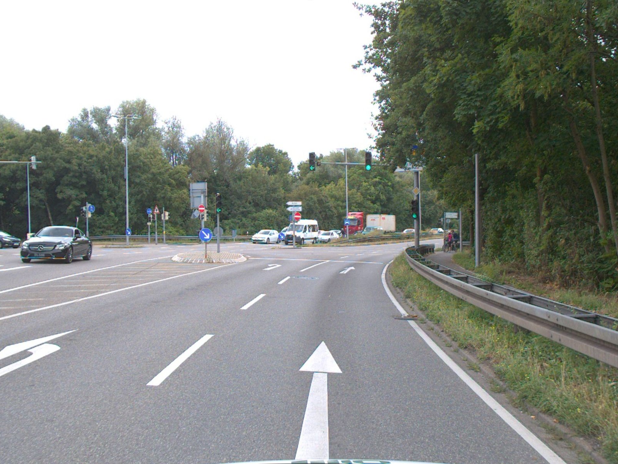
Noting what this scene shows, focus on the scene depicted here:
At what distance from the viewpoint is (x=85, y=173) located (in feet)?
234

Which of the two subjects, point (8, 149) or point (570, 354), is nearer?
point (570, 354)

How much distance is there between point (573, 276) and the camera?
16.0 metres

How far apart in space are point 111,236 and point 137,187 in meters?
6.33

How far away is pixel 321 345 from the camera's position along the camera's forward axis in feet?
28.1

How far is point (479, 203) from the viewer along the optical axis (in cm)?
2961

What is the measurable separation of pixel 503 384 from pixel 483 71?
8876 mm

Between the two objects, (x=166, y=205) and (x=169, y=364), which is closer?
(x=169, y=364)

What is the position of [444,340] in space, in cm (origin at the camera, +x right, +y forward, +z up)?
(199, 917, -151)

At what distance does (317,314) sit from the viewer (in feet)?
38.9

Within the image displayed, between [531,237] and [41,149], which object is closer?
[531,237]

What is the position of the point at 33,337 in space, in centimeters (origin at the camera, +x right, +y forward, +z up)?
(-368, 833, -134)

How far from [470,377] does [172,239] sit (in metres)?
71.9

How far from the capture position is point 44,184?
70759mm

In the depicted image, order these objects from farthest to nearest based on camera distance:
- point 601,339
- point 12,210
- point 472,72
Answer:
point 12,210 → point 472,72 → point 601,339

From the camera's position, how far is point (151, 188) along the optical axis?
76697mm

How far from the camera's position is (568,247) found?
15.9 metres

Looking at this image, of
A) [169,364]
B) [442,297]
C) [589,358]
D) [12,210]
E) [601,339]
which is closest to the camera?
[601,339]

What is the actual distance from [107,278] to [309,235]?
1961 inches

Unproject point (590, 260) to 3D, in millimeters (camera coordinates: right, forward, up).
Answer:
(7408, 16435, -706)

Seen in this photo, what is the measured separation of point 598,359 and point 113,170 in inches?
2864

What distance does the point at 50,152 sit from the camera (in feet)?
245

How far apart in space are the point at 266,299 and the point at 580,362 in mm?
9001
